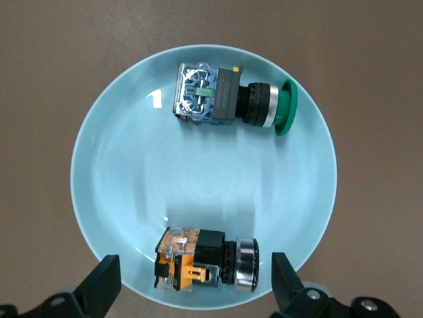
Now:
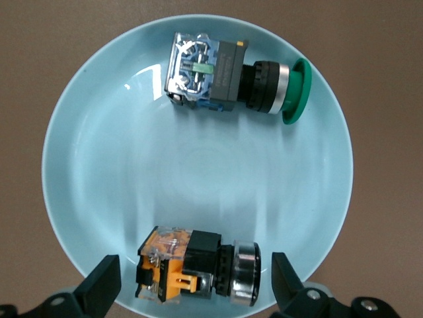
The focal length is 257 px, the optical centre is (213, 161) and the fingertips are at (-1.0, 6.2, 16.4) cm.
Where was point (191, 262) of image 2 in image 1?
[200, 256]
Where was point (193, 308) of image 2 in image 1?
[203, 295]
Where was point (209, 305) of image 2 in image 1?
[216, 292]
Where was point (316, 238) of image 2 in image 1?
[307, 232]
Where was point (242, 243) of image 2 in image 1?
[243, 239]
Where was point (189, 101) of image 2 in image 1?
[194, 121]
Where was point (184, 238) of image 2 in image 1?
[193, 237]
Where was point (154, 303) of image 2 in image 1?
[170, 292]
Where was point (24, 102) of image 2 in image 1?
[50, 123]
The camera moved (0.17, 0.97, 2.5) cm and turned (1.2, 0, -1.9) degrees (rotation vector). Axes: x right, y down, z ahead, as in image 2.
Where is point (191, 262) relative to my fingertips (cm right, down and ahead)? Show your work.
In image 1: (200, 256)
Lens distortion: small
Corrected for the turn = (200, 256) rotated by (-1.2, 0, 1.9) degrees = (197, 262)
Disparity in x = 197 - 191 = 6 px, too small to triangulate
Estimated depth ≈ 14.0 cm
Right of the camera = (x - centre x) · depth / focal length = (191 - 213) · 14.0 / 257 = -1.2 cm
Down from the camera = (y - centre y) · depth / focal length = (262 - 161) · 14.0 / 257 = 5.5 cm
Offset = (right, down, depth) - fingertips = (-1.2, 5.5, 14.0) - (-1.0, 6.2, 16.4) = (-0.2, -0.7, -2.4) cm
Would the fingertips close on that exact spot? yes
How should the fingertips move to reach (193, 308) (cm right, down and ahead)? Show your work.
In image 1: (203, 295)
Lens distortion: small
Corrected for the turn = (203, 295) rotated by (-1.2, 0, 1.9) degrees = (198, 302)
Disparity in y = 302 - 308 = -6 px, too small to triangulate
Estimated depth ≈ 16.1 cm
Right of the camera = (x - centre x) · depth / focal length = (193 - 213) · 16.1 / 257 = -1.3 cm
Down from the camera = (y - centre y) · depth / focal length = (308 - 161) · 16.1 / 257 = 9.2 cm
Offset = (right, down, depth) - fingertips = (-1.3, 9.2, 16.1) - (-1.0, 6.2, 16.4) = (-0.3, 3.0, -0.3) cm
Would the fingertips close on that exact spot? no
